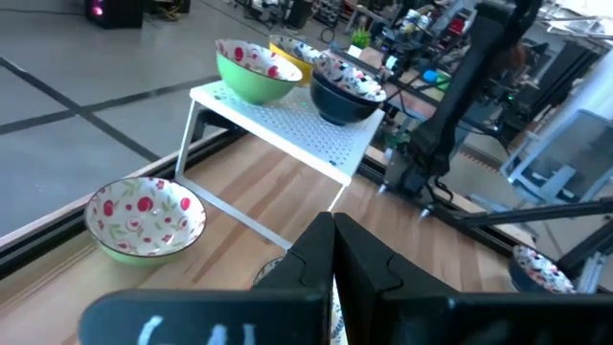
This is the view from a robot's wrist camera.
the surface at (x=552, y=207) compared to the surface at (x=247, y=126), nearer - The surface at (x=247, y=126).
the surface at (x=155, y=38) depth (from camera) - 123.6 in.
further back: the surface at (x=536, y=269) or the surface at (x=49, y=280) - The surface at (x=536, y=269).
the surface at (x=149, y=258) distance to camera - 11.9 in.
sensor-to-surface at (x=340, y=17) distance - 147.3 in.
